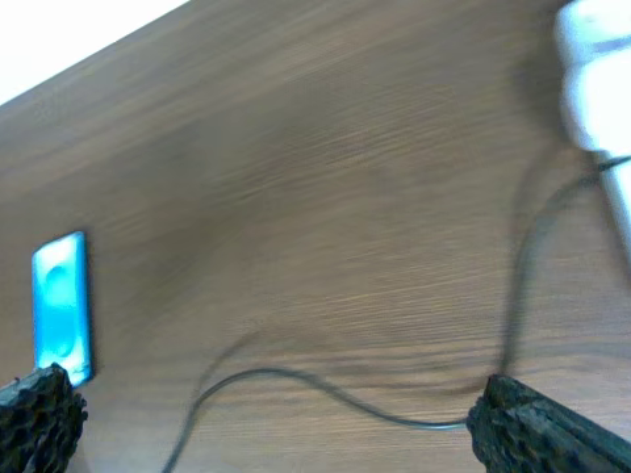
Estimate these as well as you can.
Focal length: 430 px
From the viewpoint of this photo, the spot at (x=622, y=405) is 26 centimeters away.
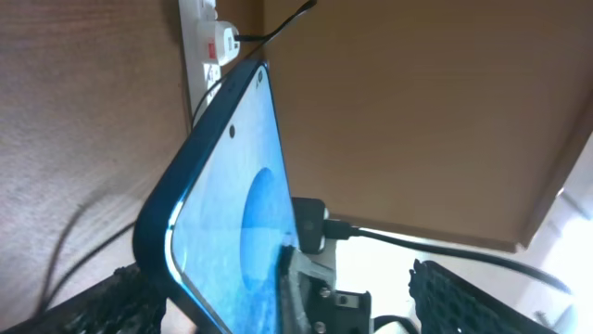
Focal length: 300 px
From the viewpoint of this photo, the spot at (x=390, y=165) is 84 centimeters away.
